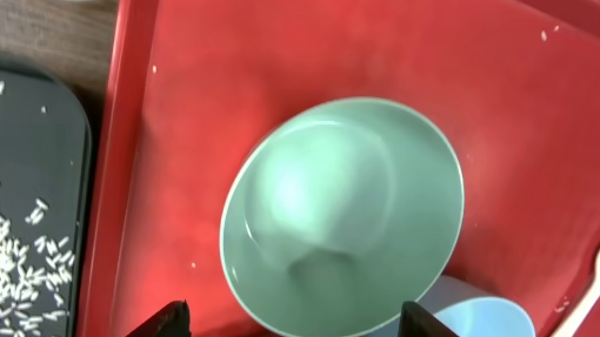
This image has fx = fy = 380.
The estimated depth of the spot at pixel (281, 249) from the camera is 21.5cm.
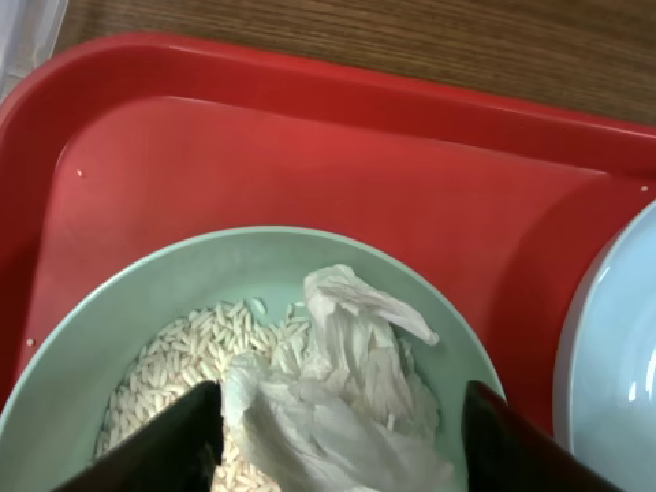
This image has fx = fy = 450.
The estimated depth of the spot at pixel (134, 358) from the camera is 13.7cm.
